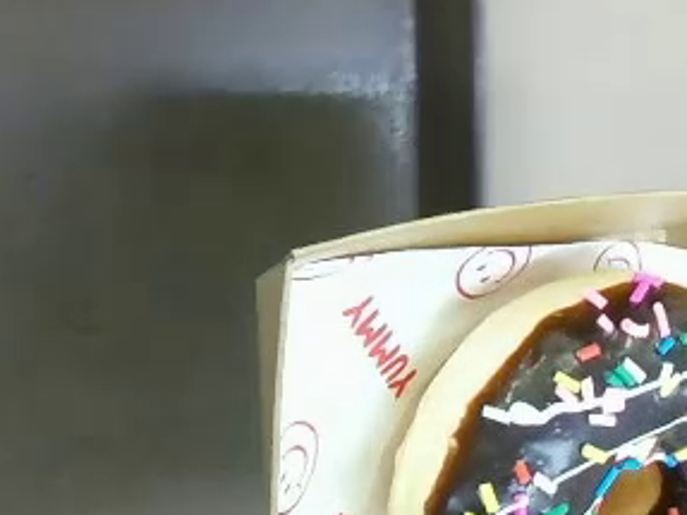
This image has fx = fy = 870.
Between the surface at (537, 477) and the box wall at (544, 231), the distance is 4.5 cm.
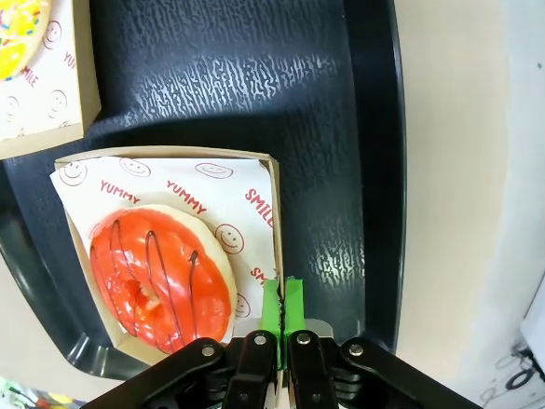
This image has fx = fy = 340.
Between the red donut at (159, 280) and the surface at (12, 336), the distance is 32.2 cm.
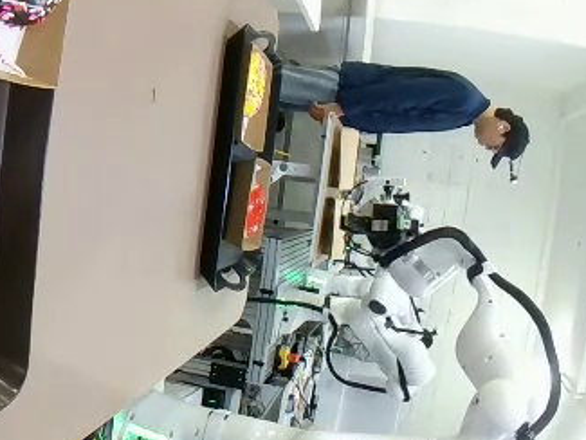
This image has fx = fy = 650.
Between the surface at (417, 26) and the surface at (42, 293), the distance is 430.3 cm.
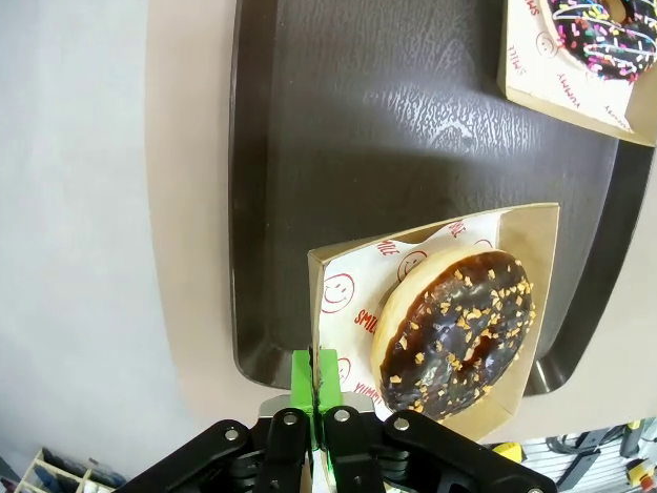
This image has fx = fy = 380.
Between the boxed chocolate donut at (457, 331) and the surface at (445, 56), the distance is 16.2 cm.
